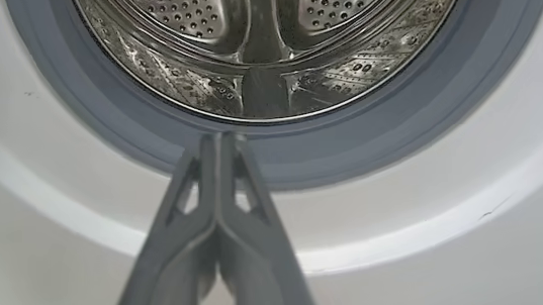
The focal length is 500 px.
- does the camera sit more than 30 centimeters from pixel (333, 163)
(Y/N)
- Y
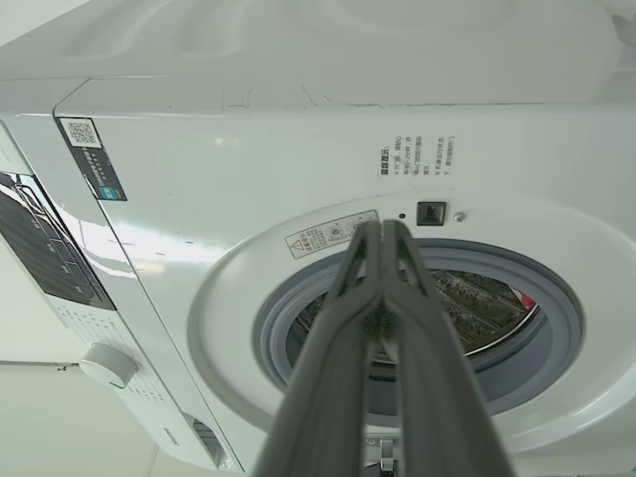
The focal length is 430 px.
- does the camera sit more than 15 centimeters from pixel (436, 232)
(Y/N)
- Y
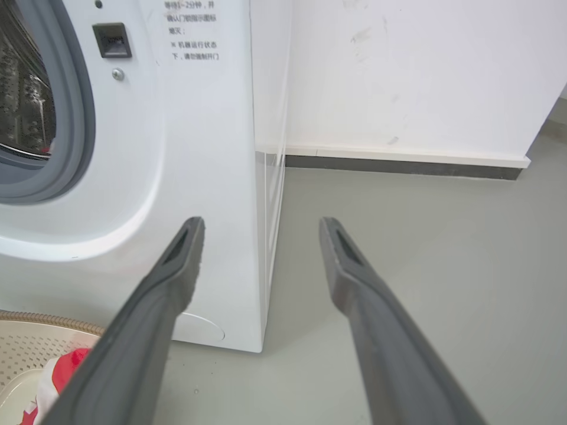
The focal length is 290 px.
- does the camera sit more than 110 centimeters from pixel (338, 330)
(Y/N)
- N
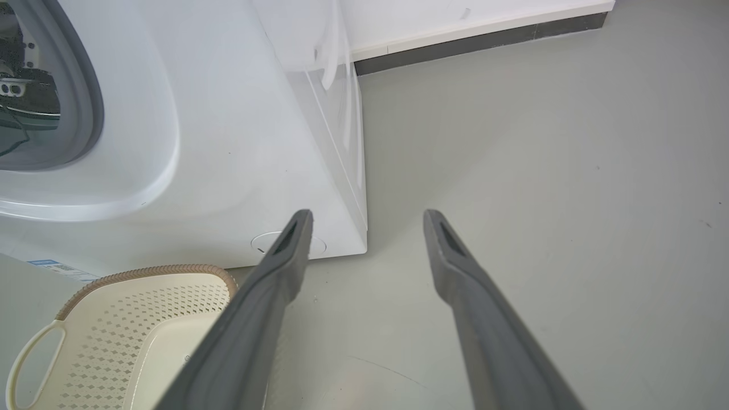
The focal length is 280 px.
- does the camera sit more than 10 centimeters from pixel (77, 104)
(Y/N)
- Y
